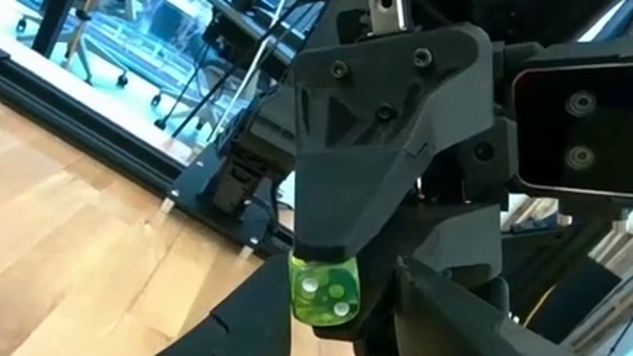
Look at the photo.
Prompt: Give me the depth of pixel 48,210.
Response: ~419 millimeters.

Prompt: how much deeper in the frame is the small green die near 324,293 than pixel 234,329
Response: ~32 millimeters.

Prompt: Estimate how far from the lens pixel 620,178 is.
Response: ~163 millimeters.

